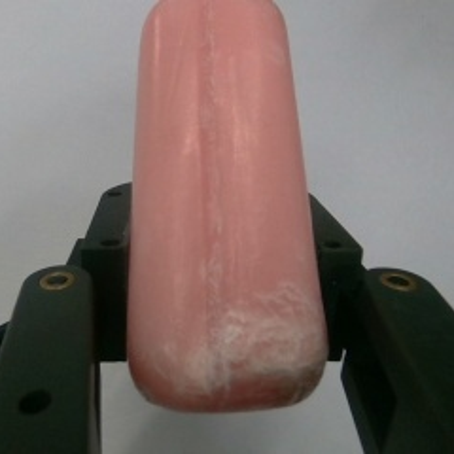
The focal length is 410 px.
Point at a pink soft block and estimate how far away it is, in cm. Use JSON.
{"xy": [229, 349], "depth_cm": 6.9}
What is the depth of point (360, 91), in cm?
20.0
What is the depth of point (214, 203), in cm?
7.7
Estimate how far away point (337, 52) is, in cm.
21.0
